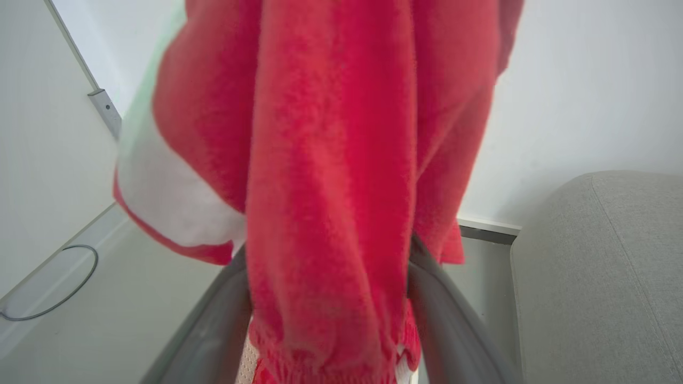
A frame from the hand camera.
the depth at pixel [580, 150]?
47 centimetres.
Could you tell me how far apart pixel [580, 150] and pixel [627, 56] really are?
About 17 centimetres, straight-line.
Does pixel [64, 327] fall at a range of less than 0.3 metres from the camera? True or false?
False.
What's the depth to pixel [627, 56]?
The depth is 37 centimetres.
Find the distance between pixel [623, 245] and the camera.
The camera is 29 centimetres from pixel [623, 245].
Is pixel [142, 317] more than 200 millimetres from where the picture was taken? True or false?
True.
